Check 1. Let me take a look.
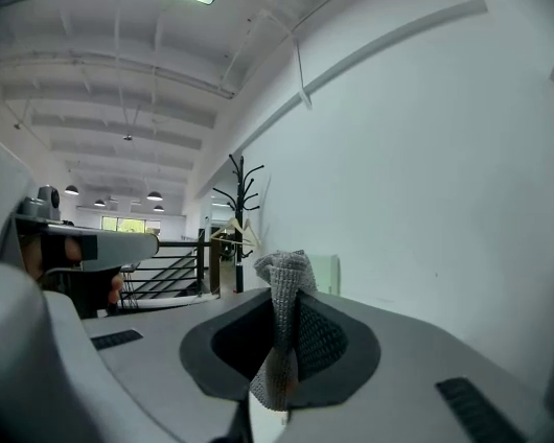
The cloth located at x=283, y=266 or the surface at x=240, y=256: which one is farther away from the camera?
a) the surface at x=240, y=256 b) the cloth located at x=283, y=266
a) the surface at x=240, y=256

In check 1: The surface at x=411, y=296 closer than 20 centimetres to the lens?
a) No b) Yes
a) No

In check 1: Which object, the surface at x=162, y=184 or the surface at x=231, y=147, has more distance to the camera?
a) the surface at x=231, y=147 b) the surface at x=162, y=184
b) the surface at x=162, y=184

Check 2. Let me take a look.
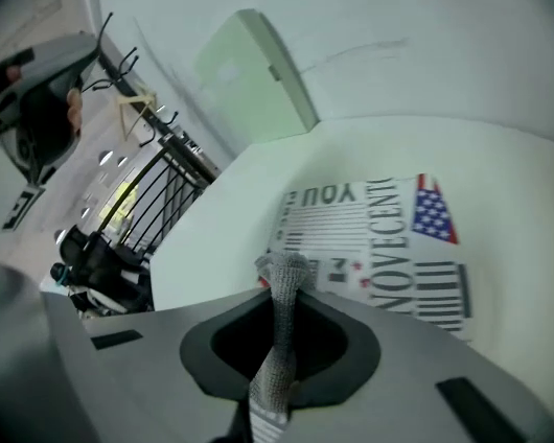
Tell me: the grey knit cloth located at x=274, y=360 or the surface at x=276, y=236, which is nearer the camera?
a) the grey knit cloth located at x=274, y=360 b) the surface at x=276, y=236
a) the grey knit cloth located at x=274, y=360

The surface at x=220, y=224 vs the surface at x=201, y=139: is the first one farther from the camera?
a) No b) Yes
a) No

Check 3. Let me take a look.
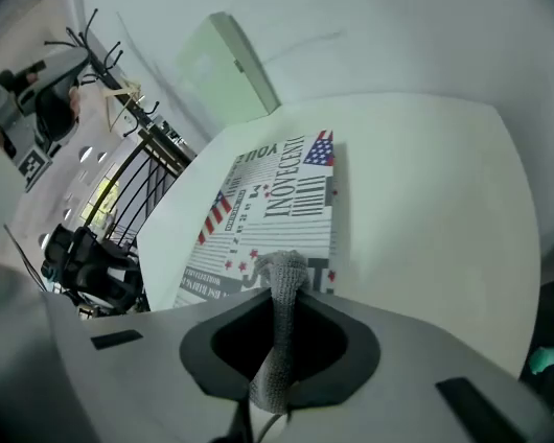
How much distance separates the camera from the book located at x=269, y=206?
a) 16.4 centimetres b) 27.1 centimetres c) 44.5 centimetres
a) 16.4 centimetres

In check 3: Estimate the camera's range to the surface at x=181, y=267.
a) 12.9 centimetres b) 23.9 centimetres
b) 23.9 centimetres

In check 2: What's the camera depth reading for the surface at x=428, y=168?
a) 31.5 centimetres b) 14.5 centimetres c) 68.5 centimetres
b) 14.5 centimetres

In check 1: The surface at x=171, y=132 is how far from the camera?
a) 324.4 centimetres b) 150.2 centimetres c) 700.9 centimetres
a) 324.4 centimetres

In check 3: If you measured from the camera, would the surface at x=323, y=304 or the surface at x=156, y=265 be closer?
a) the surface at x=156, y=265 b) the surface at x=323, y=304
b) the surface at x=323, y=304

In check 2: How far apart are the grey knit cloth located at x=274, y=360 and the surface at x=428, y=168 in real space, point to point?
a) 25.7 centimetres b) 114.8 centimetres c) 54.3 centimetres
a) 25.7 centimetres

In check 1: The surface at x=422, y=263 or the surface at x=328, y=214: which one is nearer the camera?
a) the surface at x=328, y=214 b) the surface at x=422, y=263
b) the surface at x=422, y=263

